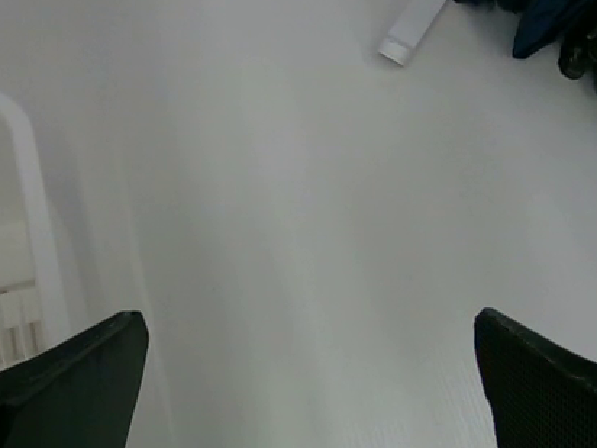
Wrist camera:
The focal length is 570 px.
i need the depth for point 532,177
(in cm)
It's about 51 cm away.
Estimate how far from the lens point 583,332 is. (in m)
Close to 0.46 m.
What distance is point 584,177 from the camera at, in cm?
The depth is 51 cm.
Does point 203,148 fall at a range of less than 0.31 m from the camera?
No.
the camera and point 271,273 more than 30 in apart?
No.
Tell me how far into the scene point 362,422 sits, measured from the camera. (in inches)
About 17 in.
